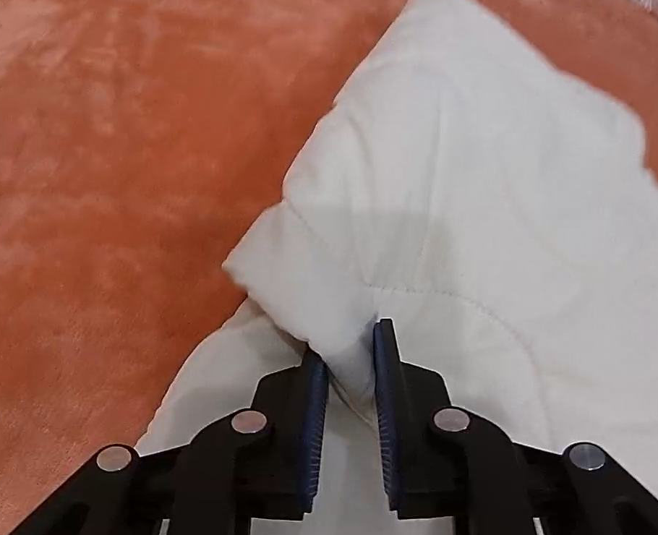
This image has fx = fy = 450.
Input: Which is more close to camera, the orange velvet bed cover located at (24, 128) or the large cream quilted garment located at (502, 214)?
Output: orange velvet bed cover
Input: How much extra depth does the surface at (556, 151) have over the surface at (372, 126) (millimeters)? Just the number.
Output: 56
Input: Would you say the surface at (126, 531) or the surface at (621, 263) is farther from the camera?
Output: surface at (621, 263)
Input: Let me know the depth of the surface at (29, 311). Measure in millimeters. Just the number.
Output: 114
